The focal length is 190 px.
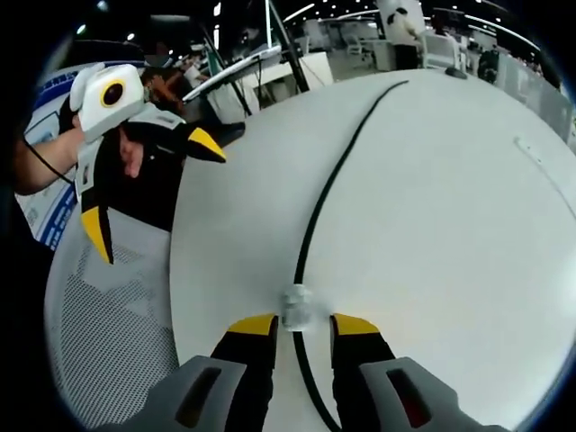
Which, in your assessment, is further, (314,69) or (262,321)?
(314,69)

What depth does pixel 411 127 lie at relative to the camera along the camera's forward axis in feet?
0.695

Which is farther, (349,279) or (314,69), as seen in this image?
(314,69)

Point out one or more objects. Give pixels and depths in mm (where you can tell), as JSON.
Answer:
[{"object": "cable gland", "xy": [297, 310]}, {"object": "counter", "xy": [431, 198], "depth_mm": 144}]

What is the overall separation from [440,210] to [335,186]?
107 mm

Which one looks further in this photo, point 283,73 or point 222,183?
point 283,73

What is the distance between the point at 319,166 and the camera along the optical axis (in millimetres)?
215

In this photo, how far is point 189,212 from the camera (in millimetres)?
249

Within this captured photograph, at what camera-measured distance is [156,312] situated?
16.6 cm

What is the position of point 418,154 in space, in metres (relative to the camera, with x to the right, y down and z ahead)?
(0.143, -0.081, 0.180)

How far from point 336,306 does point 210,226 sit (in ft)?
0.558

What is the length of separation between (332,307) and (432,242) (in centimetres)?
9.4

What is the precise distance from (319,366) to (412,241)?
0.115m

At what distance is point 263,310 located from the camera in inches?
5.39

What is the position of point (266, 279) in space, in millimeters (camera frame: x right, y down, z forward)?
(-24, 46, 152)

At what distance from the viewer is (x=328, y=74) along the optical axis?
4.479 ft

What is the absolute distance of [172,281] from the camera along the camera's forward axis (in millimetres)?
184

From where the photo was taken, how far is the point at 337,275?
136 mm
